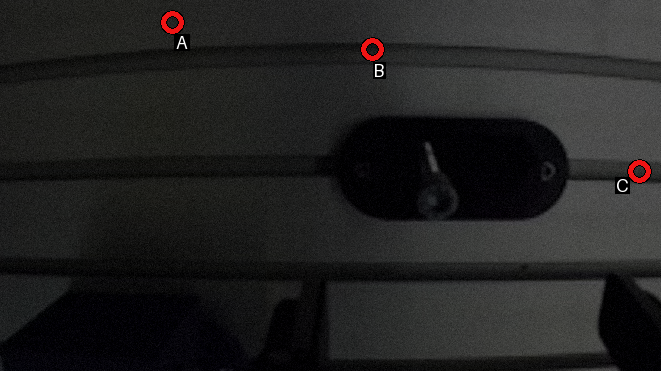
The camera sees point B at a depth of 266 mm.
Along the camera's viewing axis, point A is 262 mm out.
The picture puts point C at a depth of 269 mm.
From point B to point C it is 144 mm.
